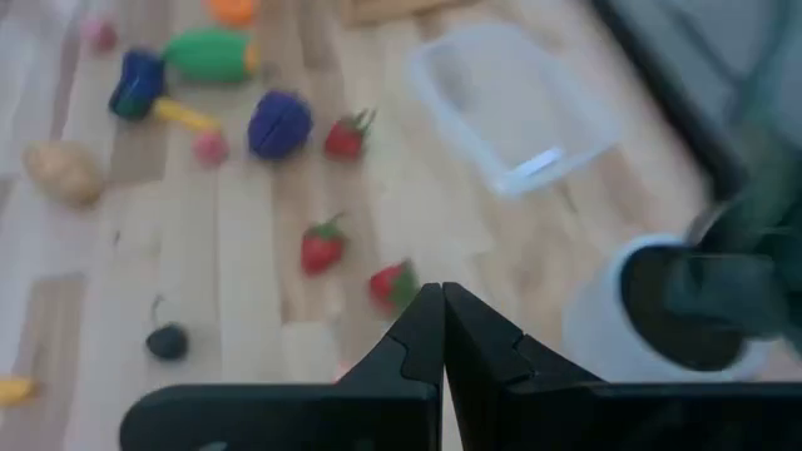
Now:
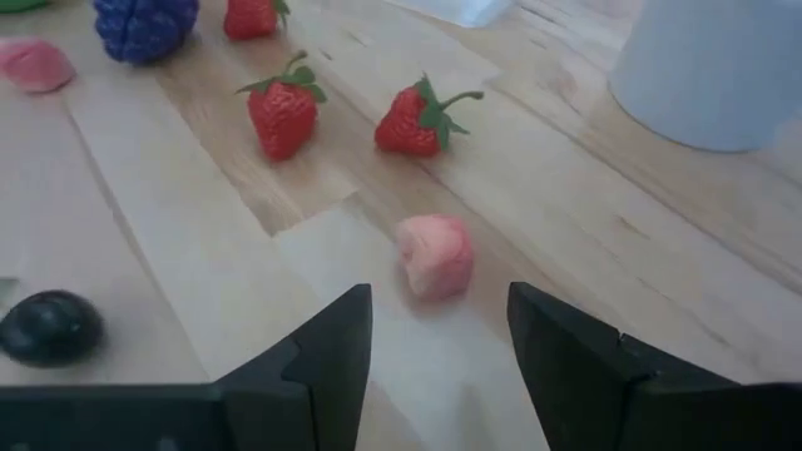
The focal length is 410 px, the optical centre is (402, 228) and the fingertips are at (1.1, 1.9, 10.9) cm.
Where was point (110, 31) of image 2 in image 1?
[258, 132]
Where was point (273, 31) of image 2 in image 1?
[354, 156]
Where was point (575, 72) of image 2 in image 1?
[547, 276]
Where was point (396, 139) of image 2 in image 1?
[375, 293]
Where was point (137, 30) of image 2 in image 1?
[274, 136]
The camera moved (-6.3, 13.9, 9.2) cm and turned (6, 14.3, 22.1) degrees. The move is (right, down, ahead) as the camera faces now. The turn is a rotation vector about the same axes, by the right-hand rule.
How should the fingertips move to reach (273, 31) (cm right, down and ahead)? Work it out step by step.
In image 1: (354, 156)
Lens distortion: small
Without the rotation = (354, 156) rotated by (-6, -14.3, -22.1) degrees = (231, 240)
Shift in y = 240 - 31 = 209 px
Pixels from centre = 240 - 228 = 12 px
Depth = (focal length * move down - pixels from centre * move ahead) / shift = (410 * 13.9 - 12 * 9.2) / 209 = (5699 - 110.4) / 209 = 5588.6 / 209 = 26.7 cm
Right of the camera = (x - centre x) * depth / focal length = (273 - 402) * 26.7 / 410 = -8.4 cm
Down from the camera = (y - centre y) * depth / focal length = (31 - 228) * 26.7 / 410 = -12.8 cm
From the fingertips = (right, down, depth) - fingertips = (-8.4, -12.8, 26.7) - (1.1, 1.9, 10.9) = (-9.5, -14.7, 15.8) cm
Between the fingers? no
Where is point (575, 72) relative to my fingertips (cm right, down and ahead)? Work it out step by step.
In image 1: (547, 276)
Lens distortion: small
Without the rotation = (547, 276) rotated by (-6, -14.3, -22.1) degrees = (457, 278)
Shift in y = 278 - 72 = 206 px
Pixels from centre = 278 - 228 = 50 px
Depth = (focal length * move down - pixels from centre * move ahead) / shift = (410 * 13.9 - 50 * 9.2) / 206 = (5699 - 460) / 206 = 5239 / 206 = 25.4 cm
Right of the camera: about 10.9 cm
Down from the camera: about -9.8 cm
From the fingertips = (right, down, depth) - fingertips = (10.9, -9.8, 25.4) - (1.1, 1.9, 10.9) = (9.8, -11.7, 14.5) cm
Between the fingers? no
